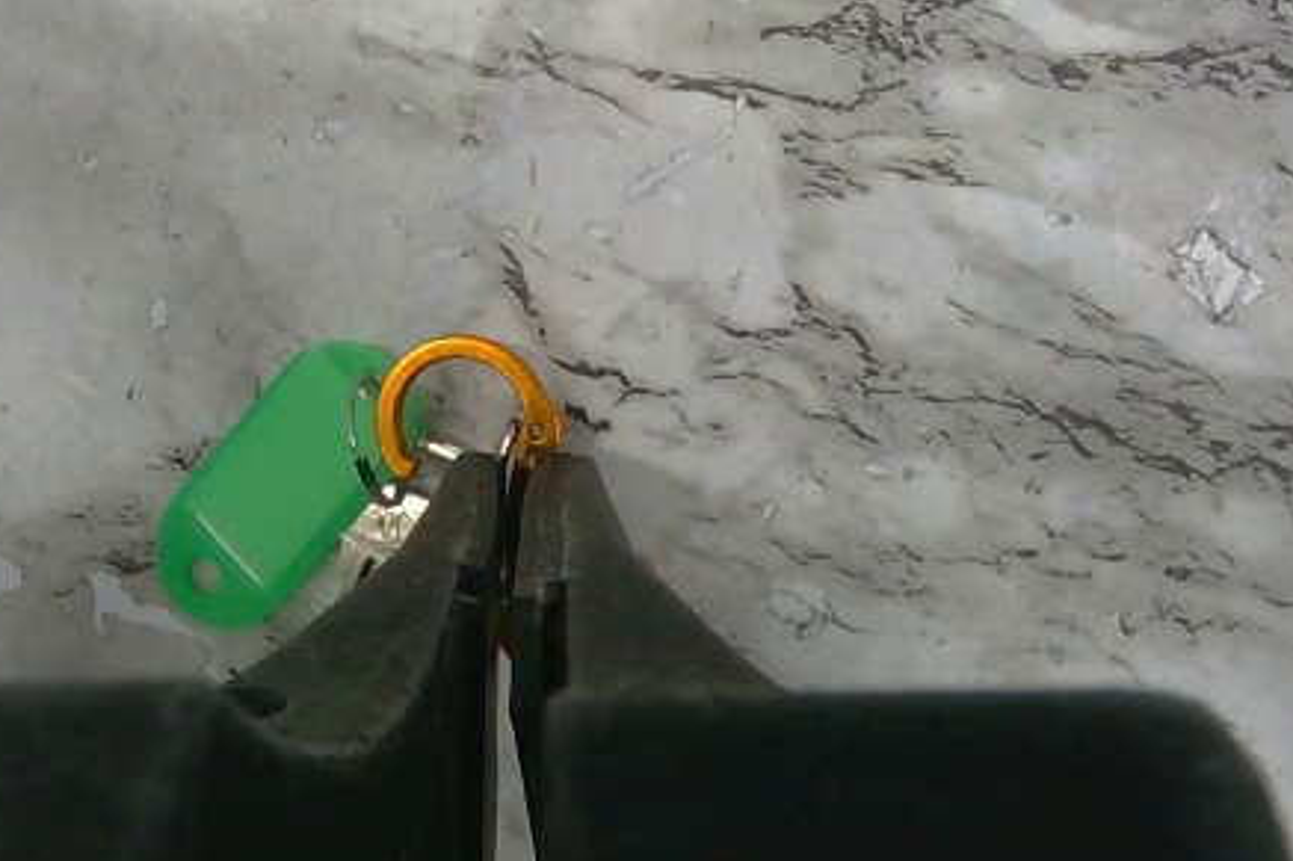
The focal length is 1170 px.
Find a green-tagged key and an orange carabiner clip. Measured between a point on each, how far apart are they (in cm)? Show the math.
Green-tagged key: pixel (270, 498), depth ≈ 16.2 cm
Orange carabiner clip: pixel (542, 424), depth ≈ 15.5 cm
Gap in the image plane ≈ 4.0 cm
Depth gap = 16.2 − 15.5 = 0.7 cm
Straight-line distance = √(gap in the image plane² + depth gap²) = √(4.0² + 0.7²) = 4.1 cm
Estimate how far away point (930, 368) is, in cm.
15.3
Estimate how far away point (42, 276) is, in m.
0.169
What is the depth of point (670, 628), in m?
0.089
